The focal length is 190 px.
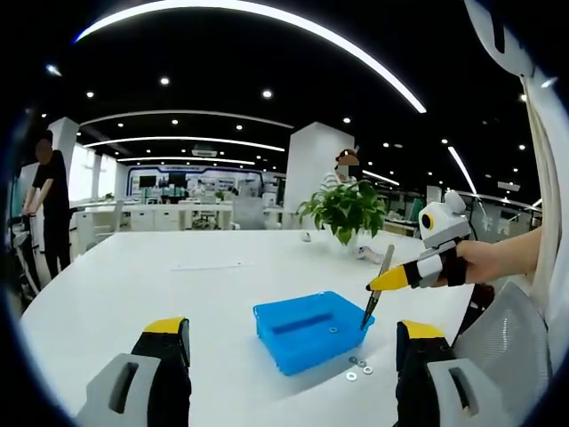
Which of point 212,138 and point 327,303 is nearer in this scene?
point 327,303

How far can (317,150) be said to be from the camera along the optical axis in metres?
2.984

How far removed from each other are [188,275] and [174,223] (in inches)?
84.87

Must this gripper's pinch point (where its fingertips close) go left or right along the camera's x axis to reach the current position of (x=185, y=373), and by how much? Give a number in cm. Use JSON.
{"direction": "left", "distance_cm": 5.4}

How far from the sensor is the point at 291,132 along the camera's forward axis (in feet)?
12.969

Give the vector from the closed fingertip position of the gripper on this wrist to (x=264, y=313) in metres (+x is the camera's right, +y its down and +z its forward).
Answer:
(-0.055, 0.075, 0.168)

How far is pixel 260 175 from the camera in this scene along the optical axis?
5076 millimetres

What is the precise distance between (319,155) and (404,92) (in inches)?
71.16

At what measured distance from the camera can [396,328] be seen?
0.998 feet

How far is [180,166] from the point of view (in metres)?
4.574

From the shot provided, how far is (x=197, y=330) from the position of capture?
0.849ft

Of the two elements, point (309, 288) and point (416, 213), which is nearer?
point (309, 288)

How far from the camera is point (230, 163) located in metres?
4.902

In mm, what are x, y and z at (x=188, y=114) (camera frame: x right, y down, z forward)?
(-2187, -2401, 2829)

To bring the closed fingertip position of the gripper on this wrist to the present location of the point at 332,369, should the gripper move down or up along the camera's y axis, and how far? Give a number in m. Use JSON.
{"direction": "down", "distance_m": 0.140}

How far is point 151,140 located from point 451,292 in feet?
19.857

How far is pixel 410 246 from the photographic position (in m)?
1.122

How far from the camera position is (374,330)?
305mm

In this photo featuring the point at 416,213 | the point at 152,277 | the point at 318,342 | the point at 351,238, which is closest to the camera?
the point at 318,342

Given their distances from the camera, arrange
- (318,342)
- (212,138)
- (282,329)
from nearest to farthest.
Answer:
1. (318,342)
2. (282,329)
3. (212,138)

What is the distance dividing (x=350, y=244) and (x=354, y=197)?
20.5cm

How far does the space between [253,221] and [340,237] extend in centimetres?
168.9

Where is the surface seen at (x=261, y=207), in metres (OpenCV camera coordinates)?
(-0.438, -0.308, 2.384)

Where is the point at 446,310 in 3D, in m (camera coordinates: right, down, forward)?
(0.400, 0.208, 0.346)

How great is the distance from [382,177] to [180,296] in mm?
5292

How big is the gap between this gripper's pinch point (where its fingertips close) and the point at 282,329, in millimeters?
213

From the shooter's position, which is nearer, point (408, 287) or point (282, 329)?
point (282, 329)
